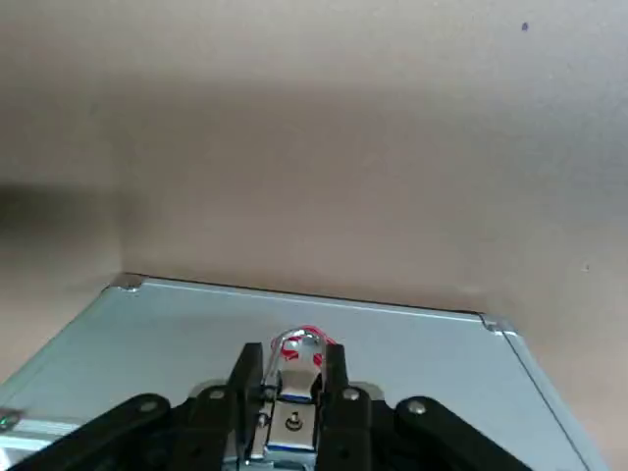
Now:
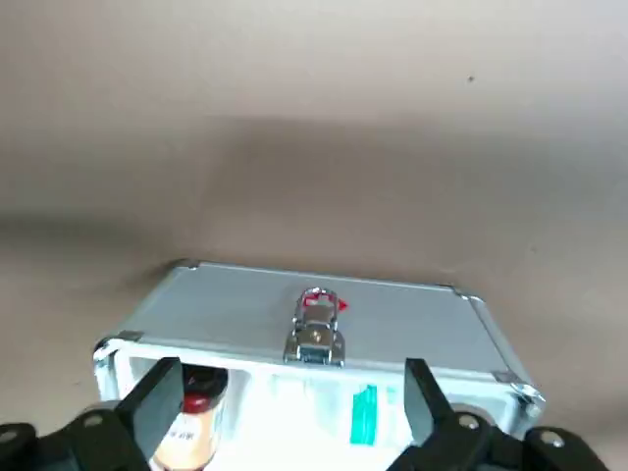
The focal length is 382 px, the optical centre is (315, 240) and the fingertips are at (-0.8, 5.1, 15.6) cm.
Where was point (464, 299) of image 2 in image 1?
[498, 336]
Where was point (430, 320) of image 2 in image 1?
[457, 371]
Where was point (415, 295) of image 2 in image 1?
[432, 329]
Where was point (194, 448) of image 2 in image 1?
out of view
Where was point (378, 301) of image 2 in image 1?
[381, 340]
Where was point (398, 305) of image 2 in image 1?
[411, 346]
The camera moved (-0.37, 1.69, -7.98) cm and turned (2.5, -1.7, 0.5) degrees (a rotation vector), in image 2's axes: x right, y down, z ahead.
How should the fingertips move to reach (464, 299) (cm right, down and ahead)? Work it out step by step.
In image 1: (498, 336)
Lens distortion: small
Without the rotation = (498, 336) rotated by (-2.5, 1.7, -0.5) degrees = (515, 354)
Shift in y = 354 - 299 = 55 px
Pixels from centre = 354 - 240 = 114 px
Depth = (focal length · move down - pixels from centre · move ahead) / shift = (382 · 1.69 - 114 · (-7.98)) / 55 = (645.58 - (-909.72)) / 55 = 1555.3 / 55 = 28.3 cm
Right of the camera = (x - centre x) · depth / focal length = (464 - 315) · 28.3 / 382 = 11.0 cm
Down from the camera = (y - centre y) · depth / focal length = (299 - 240) · 28.3 / 382 = 4.4 cm
Offset = (right, down, depth) - fingertips = (11.0, 4.4, 28.3) - (-0.8, 5.1, 15.6) = (11.8, -0.7, 12.7) cm
Is that point where the fingertips would close? no
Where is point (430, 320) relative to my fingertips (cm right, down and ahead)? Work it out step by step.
In image 1: (457, 371)
Lens distortion: small
Without the rotation = (457, 371) rotated by (-2.5, 1.7, -0.5) degrees = (474, 390)
Shift in y = 390 - 320 = 70 px
Pixels from centre = 390 - 240 = 150 px
Depth = (focal length · move down - pixels from centre · move ahead) / shift = (382 · 1.69 - 150 · (-7.98)) / 70 = (645.58 - (-1197)) / 70 = 1842.58 / 70 = 26.3 cm
Right of the camera = (x - centre x) · depth / focal length = (430 - 315) · 26.3 / 382 = 7.9 cm
Down from the camera = (y - centre y) · depth / focal length = (320 - 240) · 26.3 / 382 = 5.5 cm
Offset = (right, down, depth) - fingertips = (7.9, 5.5, 26.3) - (-0.8, 5.1, 15.6) = (8.7, 0.4, 10.7) cm
Is that point where the fingertips would close? no
